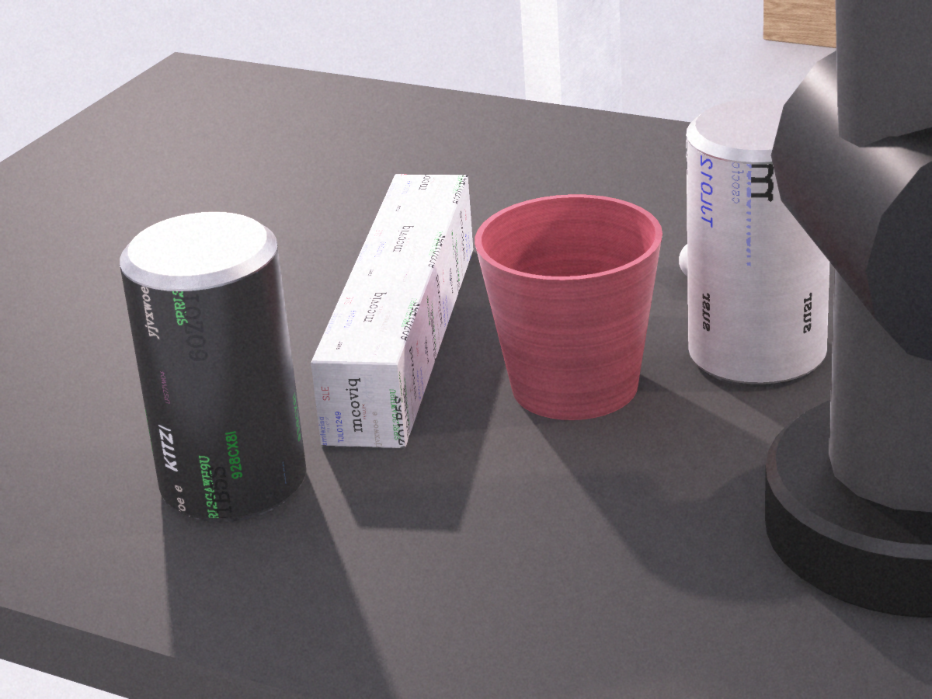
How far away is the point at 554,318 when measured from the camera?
2.841ft

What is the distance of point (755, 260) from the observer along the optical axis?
879 mm

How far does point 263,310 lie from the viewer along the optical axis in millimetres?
808

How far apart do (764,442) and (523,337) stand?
0.118m

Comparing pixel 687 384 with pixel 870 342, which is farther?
pixel 687 384

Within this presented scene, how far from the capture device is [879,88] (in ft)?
2.243

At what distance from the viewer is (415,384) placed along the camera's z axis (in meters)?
0.909

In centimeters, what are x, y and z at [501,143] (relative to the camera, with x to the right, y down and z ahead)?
(2.1, -12.5, 117.8)

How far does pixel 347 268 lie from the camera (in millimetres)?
1049

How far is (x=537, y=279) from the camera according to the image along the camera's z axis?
855 mm

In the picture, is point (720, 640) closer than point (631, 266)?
Yes

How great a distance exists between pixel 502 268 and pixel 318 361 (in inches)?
3.67

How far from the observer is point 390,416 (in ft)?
2.896

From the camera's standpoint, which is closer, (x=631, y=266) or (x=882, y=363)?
(x=882, y=363)

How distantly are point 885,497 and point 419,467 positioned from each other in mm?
217

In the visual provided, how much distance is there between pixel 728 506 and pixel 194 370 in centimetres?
23.4

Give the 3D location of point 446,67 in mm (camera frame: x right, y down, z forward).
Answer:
(-35, -519, 3582)
